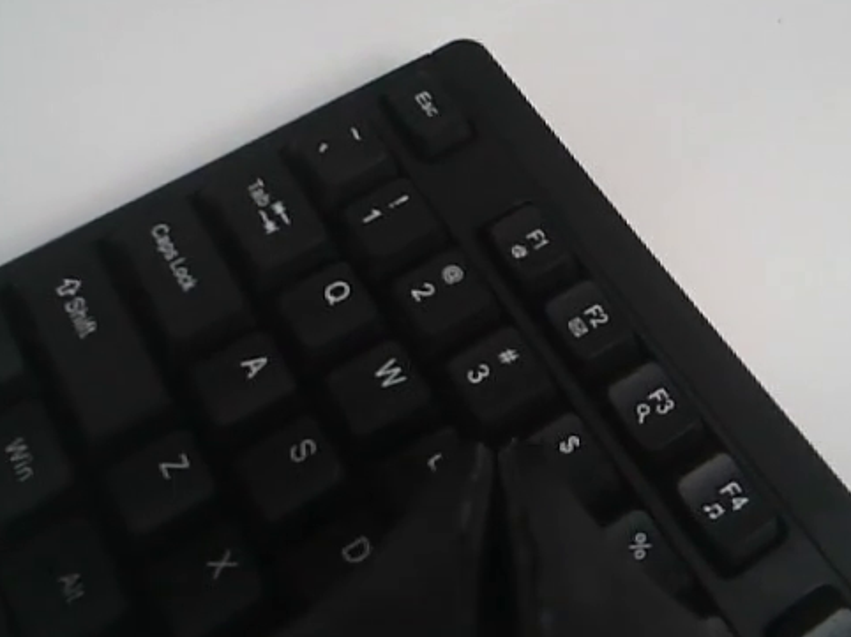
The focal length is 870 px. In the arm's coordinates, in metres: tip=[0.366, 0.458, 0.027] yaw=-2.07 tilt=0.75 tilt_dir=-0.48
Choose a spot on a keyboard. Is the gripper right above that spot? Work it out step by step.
Keyboard: at (188, 412)
Where the gripper would land: (488, 577)
Gap right in the picture ≈ -0.053 m
Gap up in the picture ≈ 0.026 m
Picture right, in the arm's axes = (cos(yaw), sin(yaw)) = (cos(-2.07), sin(-2.07)) = (-0.479, -0.878)
Picture up, in the arm's axes = (-sin(yaw), cos(yaw)) = (0.878, -0.479)
Move = gap right × picture right + gap up × picture up = -0.053 × (-0.479, -0.878) + 0.026 × (0.878, -0.479) = (0.048, 0.034) m
Target = tip + move = (0.366, 0.458) + (0.048, 0.034) = (0.414, 0.492) m
Distance to move = √(0.048² + 0.034²) = 0.059 m
Lined up (within 0.02 m)? 0.059 ≥ 0.02, so no
